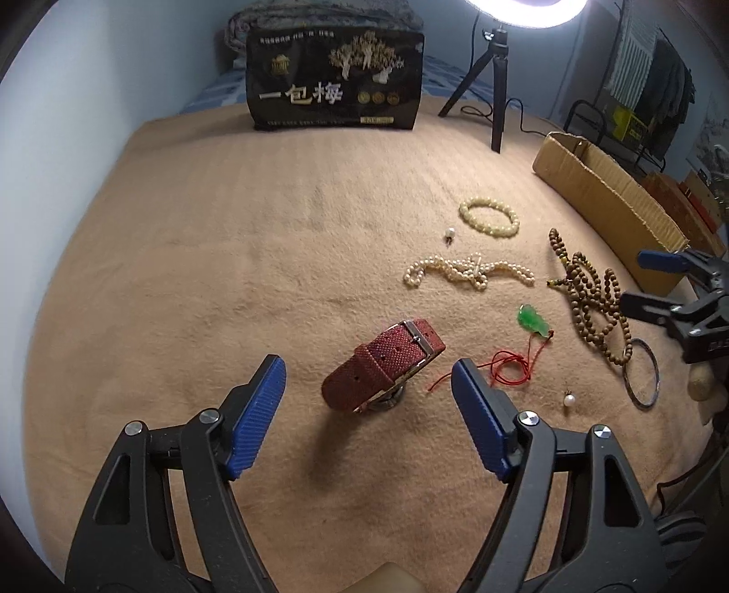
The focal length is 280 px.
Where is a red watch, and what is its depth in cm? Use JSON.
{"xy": [381, 365], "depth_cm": 10.5}
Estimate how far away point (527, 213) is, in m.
0.26
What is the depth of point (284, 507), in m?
0.11
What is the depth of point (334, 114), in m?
0.32
